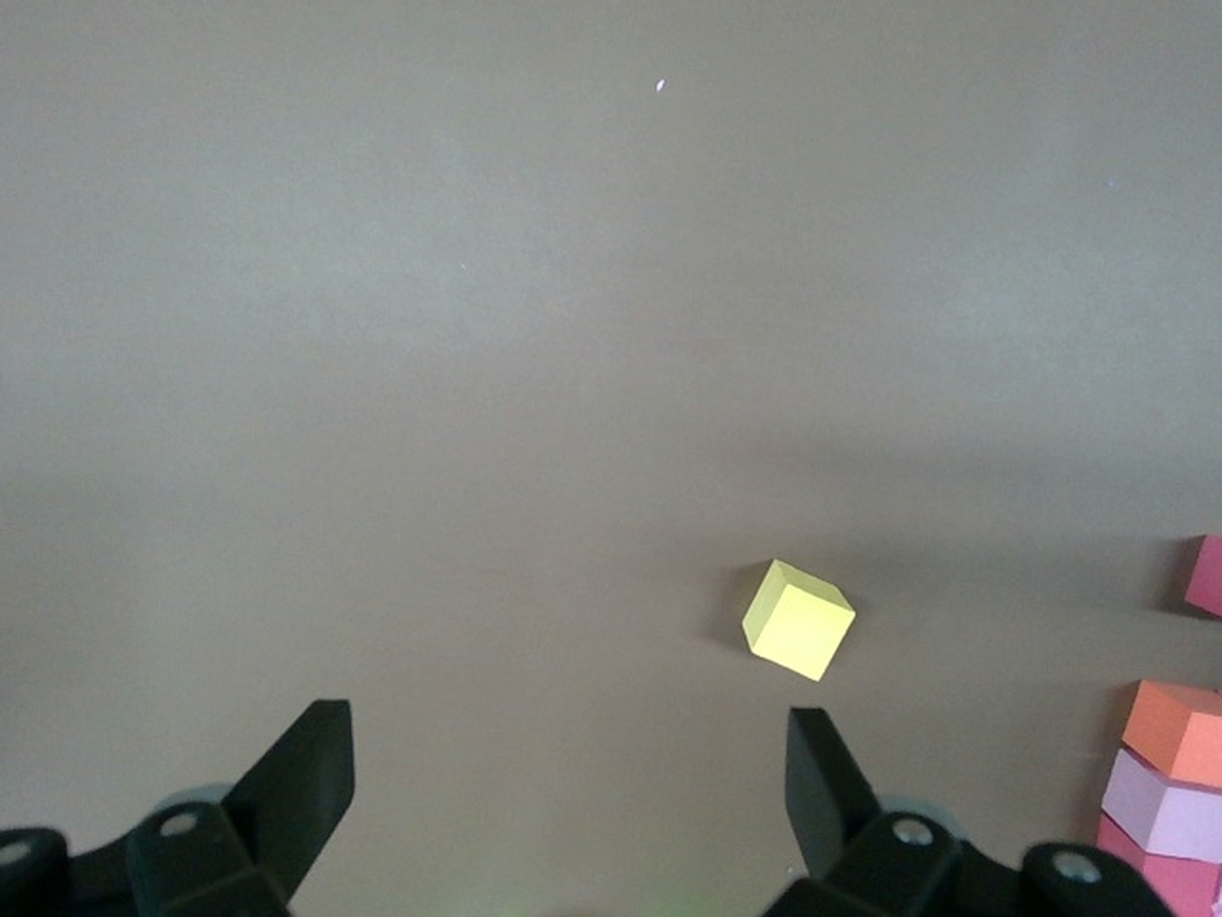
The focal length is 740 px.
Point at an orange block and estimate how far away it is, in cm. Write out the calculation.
Position in the image: (1173, 730)
Edges: (1169, 776), (1187, 686)
Size in pixels = sqrt((1187 - 1169)^2 + (776 - 686)^2) = 92 px
Real size ≈ 7.7 cm
Distance from the camera = focal length * real size / size in pixels = 740 * 7.7 / 92 = 61.9 cm
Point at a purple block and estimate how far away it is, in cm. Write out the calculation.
Position in the image: (1173, 820)
Edges: (1149, 853), (1180, 783)
Size in pixels = sqrt((1180 - 1149)^2 + (853 - 783)^2) = 77 px
Real size ≈ 6.6 cm
Distance from the camera = focal length * real size / size in pixels = 740 * 6.6 / 77 = 63.4 cm
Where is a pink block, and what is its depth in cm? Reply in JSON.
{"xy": [1186, 883], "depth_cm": 61.6}
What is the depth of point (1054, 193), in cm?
57.3
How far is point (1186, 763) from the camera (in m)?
0.597
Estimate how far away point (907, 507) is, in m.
0.619
